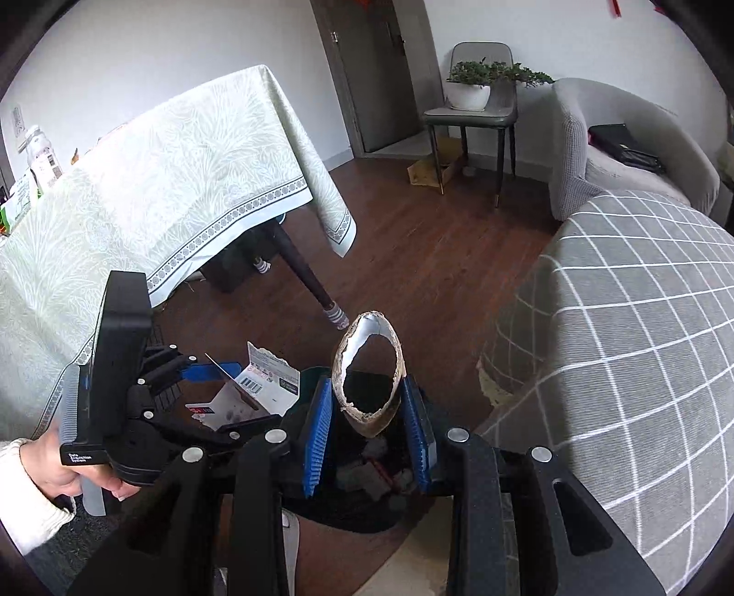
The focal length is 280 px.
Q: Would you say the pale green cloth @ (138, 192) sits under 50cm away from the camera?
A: Yes.
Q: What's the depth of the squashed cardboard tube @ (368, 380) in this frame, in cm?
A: Roughly 42.6cm.
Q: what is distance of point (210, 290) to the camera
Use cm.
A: Roughly 119.6cm.
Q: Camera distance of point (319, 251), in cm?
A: Roughly 118.5cm.
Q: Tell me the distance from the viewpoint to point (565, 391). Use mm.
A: Roughly 94mm.
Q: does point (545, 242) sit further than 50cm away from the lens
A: Yes.
